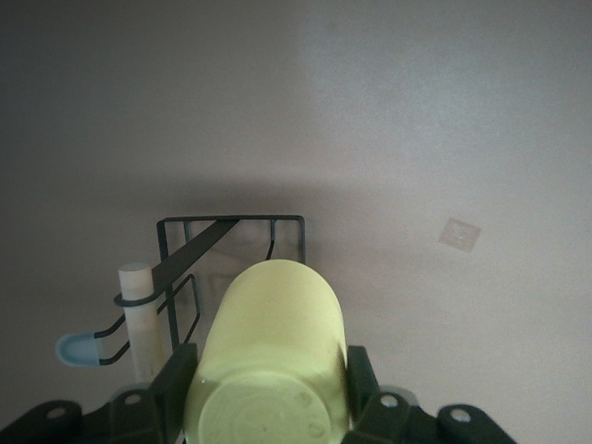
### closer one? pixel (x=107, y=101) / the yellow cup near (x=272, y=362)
yellow cup near (x=272, y=362)

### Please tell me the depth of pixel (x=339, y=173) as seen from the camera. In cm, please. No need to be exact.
32

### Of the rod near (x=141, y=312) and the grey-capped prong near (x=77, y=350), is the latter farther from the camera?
Yes.

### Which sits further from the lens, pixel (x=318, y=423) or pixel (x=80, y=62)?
pixel (x=80, y=62)

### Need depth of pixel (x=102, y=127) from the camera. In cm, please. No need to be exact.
33

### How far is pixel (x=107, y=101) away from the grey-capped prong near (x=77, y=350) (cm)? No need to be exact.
22

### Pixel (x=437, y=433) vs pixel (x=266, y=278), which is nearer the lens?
pixel (x=437, y=433)

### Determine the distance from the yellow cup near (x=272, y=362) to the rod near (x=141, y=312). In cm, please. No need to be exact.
8

